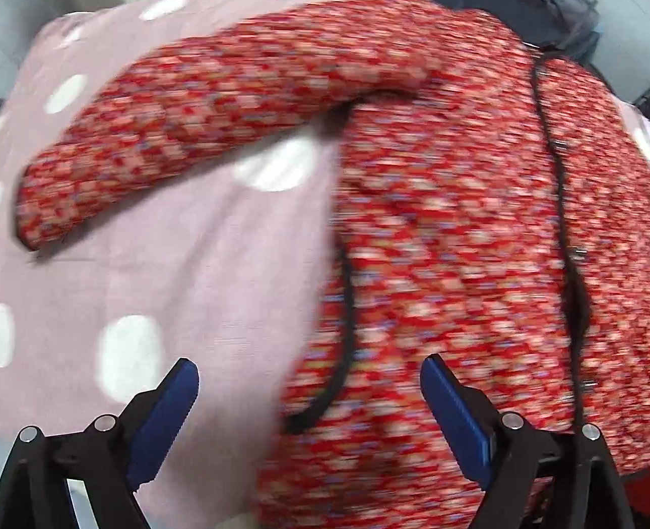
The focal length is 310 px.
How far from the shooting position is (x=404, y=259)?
0.737 feet

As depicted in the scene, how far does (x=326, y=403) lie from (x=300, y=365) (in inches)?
1.29

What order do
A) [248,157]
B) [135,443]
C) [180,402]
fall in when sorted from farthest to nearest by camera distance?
[248,157] > [180,402] > [135,443]

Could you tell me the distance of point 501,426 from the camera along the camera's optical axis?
6.6cm

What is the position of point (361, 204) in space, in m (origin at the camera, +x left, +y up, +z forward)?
(-0.028, 0.046, 0.236)

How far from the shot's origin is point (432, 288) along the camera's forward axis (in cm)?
21.9

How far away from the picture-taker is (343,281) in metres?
0.221

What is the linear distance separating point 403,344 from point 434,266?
6.3 centimetres

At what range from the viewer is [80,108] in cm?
25.4

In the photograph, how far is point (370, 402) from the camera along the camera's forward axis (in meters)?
0.195

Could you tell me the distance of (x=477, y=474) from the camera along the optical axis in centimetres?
6.1

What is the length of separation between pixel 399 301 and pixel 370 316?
0.077 ft

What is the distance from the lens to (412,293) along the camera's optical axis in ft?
0.711

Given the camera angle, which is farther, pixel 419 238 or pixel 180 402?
pixel 419 238

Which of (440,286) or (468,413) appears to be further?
(440,286)

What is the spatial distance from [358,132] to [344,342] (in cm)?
17.3

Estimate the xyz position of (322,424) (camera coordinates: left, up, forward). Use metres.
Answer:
(0.001, -0.109, 0.193)
